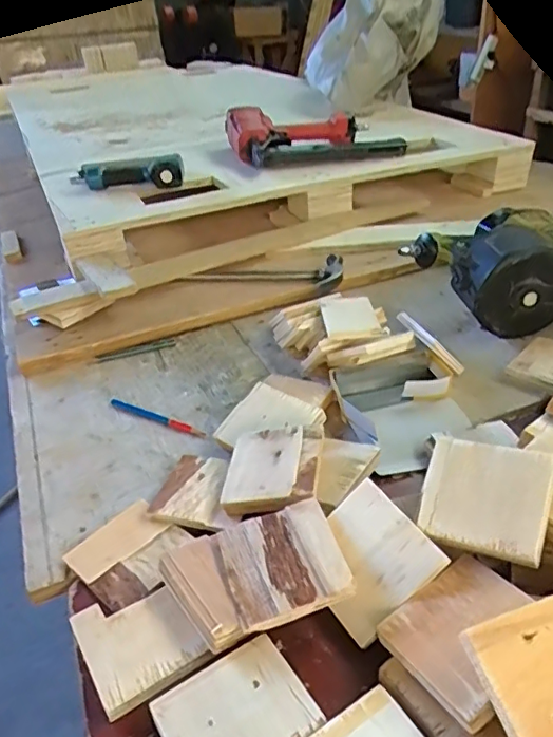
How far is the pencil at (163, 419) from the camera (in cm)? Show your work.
Edge pixels: (110, 402), (204, 435)
True size parallel to the image plane ~ 11.5 cm
Size in the image = sqrt((204 - 110)**2 + (435 - 402)**2) = 100 px
Focal length ~ 590 px
Distance from the camera = focal length * true size / size in the image = 590 * 11.5 / 100 = 67.8 cm
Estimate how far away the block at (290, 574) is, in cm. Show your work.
Edge pixels: (226, 589), (338, 545)
True size parallel to the image plane ~ 9.2 cm
Size in the image = sqrt((338 - 226)**2 + (589 - 545)**2) = 120 px
Distance from the camera = focal length * true size / size in the image = 590 * 9.2 / 120 = 45.2 cm
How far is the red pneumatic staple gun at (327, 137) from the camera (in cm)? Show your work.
Edge pixels: (227, 139), (405, 139)
True size parallel to the image plane ~ 35.0 cm
Size in the image = 405 - 227 = 178 px
Distance from the camera = focal length * true size / size in the image = 590 * 35.0 / 178 = 116.0 cm
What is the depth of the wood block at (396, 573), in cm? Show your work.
Edge pixels: (330, 610), (415, 524)
True size parallel to the image plane ~ 9.2 cm
Size in the image = sqrt((415 - 330)**2 + (610 - 524)**2) = 121 px
Distance from the camera = focal length * true size / size in the image = 590 * 9.2 / 121 = 44.9 cm
